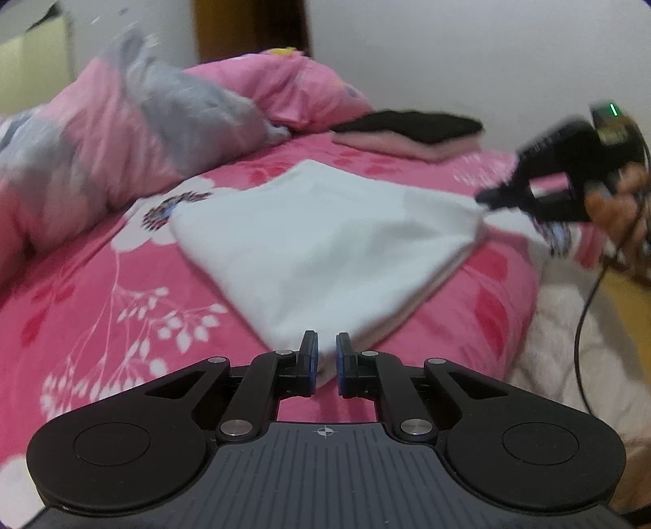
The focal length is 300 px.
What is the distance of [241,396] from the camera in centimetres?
7.3

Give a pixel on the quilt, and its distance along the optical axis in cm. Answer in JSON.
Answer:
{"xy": [122, 155], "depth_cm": 43.8}

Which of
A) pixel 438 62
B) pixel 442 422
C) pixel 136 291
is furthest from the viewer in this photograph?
pixel 438 62

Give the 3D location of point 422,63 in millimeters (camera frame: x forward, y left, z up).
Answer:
(1223, -485, 1022)

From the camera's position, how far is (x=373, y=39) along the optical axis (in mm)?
1355

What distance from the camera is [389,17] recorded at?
119.8 centimetres

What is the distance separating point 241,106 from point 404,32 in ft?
4.007

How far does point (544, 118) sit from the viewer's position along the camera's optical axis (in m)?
0.904

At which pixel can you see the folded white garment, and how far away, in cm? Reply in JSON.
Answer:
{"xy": [326, 240], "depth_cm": 24.3}

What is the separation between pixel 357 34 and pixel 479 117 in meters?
0.911

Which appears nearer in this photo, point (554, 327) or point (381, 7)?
point (554, 327)

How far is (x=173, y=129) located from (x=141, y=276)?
1.184 feet

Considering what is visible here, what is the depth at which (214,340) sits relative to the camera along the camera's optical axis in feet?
0.721

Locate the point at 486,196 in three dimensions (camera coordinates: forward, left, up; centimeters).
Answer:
(26.3, -15.6, 6.9)

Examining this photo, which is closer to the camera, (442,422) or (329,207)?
(442,422)

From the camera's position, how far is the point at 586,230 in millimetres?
385

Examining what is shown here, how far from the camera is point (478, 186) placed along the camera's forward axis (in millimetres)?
411

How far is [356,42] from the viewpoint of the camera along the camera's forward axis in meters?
1.453

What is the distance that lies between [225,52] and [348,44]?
3.427 feet
